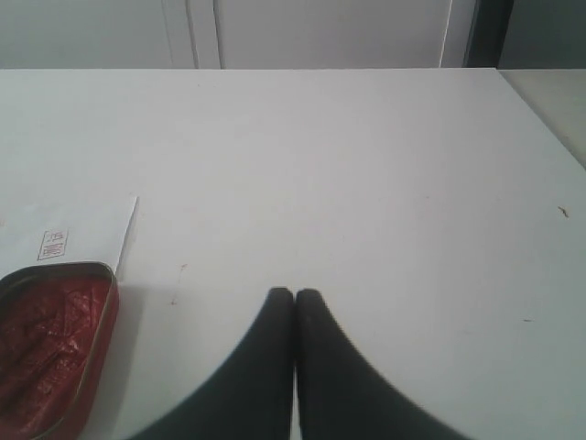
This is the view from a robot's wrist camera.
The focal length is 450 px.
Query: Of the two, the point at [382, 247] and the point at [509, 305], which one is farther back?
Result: The point at [382, 247].
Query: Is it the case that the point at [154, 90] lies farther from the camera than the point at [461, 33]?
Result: No.
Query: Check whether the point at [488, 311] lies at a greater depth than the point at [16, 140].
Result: No.
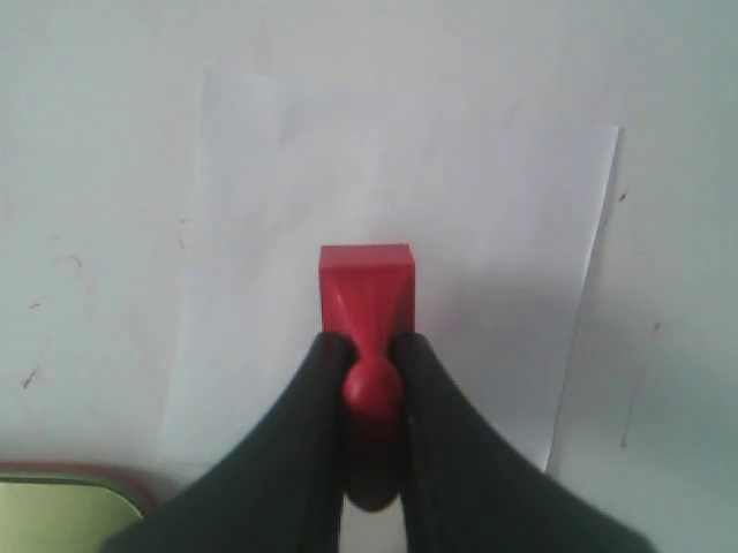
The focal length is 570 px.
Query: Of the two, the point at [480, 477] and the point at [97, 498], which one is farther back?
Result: The point at [97, 498].
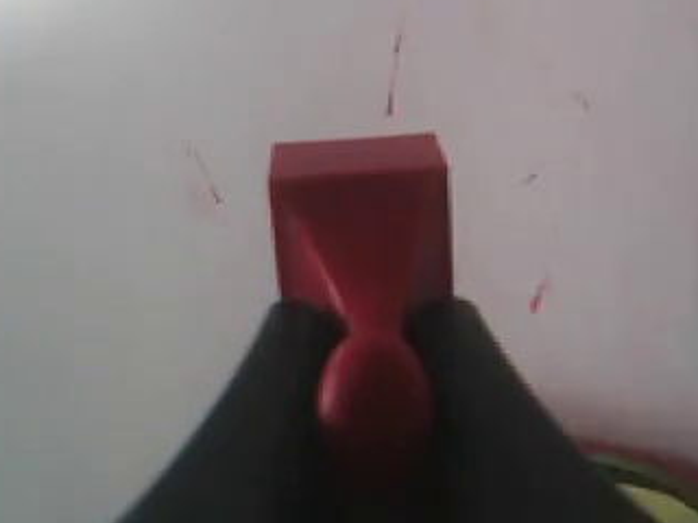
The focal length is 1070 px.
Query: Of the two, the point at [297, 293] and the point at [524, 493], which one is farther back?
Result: The point at [297, 293].
